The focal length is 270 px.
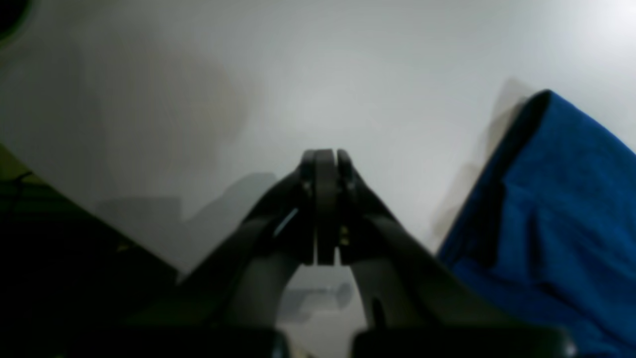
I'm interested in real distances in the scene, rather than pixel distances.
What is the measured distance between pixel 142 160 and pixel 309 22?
147 millimetres

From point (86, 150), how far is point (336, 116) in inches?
6.59

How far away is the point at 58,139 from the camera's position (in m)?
0.178

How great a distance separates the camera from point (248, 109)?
181 mm

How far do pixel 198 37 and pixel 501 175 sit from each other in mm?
222

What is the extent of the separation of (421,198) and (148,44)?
0.212m

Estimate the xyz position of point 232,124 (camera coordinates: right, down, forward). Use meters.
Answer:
(-0.060, -0.038, 0.180)

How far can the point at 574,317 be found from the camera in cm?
16.4

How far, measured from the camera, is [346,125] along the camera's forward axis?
0.585 feet

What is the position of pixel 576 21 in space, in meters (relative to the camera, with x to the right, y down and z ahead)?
(0.175, -0.111, 0.183)

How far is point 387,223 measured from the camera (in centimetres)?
7.5

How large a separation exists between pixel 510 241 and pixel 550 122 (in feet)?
0.256

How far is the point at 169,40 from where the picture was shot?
7.31 inches

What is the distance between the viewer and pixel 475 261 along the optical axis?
0.166 metres

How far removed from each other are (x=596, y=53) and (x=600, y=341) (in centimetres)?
18.8

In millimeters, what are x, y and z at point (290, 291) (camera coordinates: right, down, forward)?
(-20, 68, 167)

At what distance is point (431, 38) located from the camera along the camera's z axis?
0.184 m

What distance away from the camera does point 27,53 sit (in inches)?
7.29
